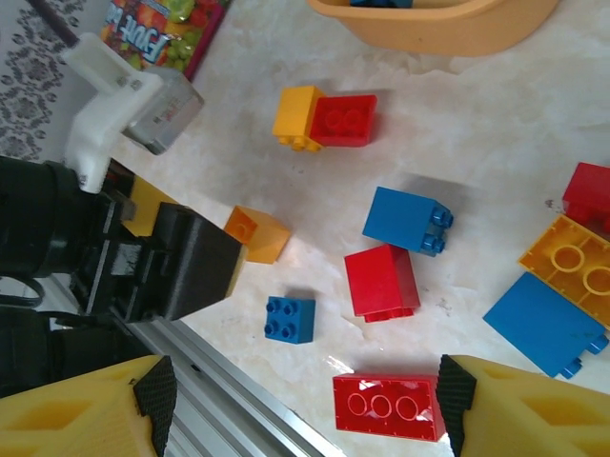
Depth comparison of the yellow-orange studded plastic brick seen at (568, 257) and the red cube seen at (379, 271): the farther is the red cube.
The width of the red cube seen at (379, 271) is 4.1 centimetres.
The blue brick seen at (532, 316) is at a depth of 17.4 centimetres.
